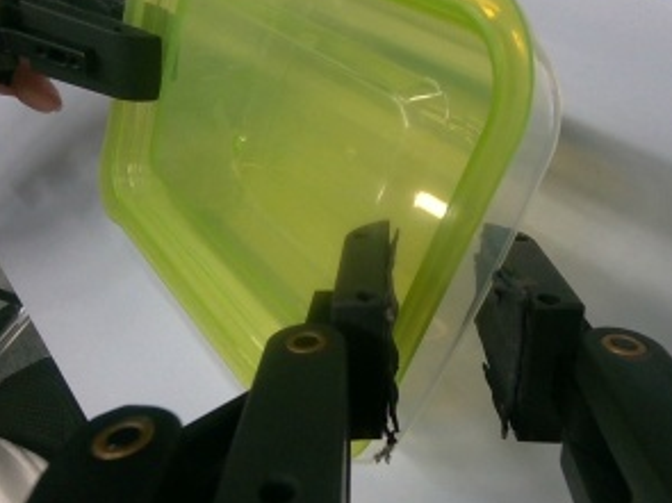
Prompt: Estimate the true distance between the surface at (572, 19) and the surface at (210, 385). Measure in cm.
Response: 19.0 cm

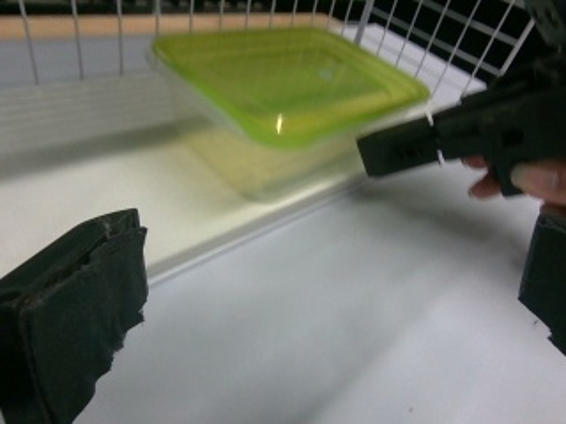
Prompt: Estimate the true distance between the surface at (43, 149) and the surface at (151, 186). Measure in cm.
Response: 5.8 cm

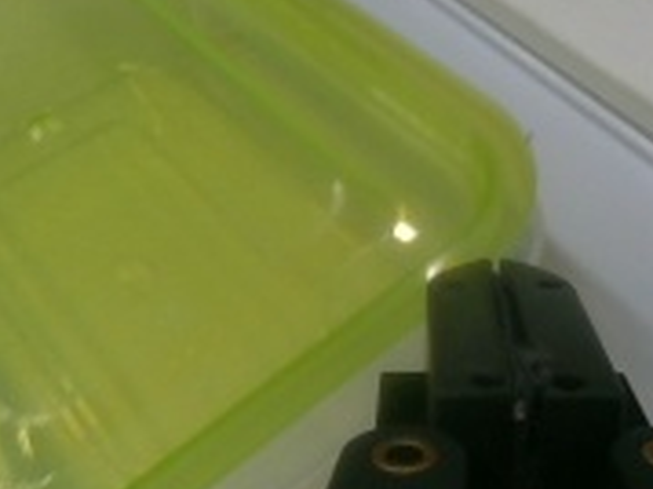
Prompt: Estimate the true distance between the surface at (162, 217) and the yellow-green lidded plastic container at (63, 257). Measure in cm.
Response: 2.4 cm

